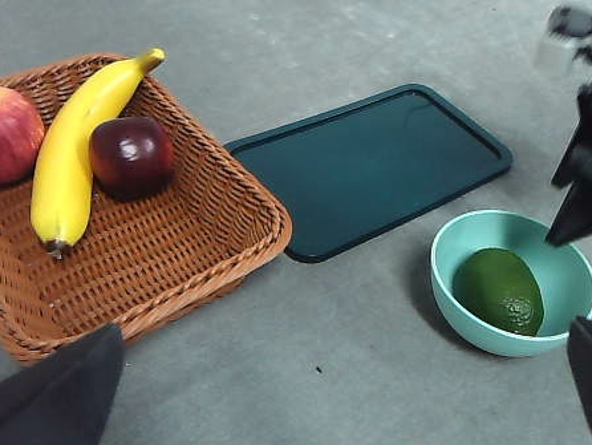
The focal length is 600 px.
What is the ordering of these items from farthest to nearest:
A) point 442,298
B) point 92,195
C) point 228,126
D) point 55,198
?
point 228,126 → point 92,195 → point 55,198 → point 442,298

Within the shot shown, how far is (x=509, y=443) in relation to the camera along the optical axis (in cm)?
39.9

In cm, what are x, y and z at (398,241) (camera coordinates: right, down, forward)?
(8.9, 1.6, 52.0)

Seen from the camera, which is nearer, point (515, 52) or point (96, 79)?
point (96, 79)

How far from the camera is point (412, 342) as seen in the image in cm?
44.9

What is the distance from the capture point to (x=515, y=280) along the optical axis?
428 millimetres

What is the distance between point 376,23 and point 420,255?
1.338 ft

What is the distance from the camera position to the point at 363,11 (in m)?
0.809

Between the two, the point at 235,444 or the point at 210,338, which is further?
the point at 210,338

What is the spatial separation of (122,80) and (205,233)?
154 millimetres

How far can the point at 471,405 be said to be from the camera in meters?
0.416

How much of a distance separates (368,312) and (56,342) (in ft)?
0.712

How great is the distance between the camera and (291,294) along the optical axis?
0.474 m

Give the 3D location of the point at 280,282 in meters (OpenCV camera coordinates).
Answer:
(-0.012, 0.047, 0.482)

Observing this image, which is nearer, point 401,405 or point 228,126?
point 401,405

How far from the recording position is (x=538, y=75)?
723mm

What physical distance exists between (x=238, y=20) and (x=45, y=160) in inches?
14.46

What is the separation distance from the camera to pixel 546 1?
2.851 ft

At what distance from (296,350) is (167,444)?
0.340 feet

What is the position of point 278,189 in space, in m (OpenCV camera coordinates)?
(-0.016, -0.030, 0.551)

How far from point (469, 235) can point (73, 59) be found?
15.28 inches

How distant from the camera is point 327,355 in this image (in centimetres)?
43.9

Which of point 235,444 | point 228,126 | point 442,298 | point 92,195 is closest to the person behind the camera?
point 235,444
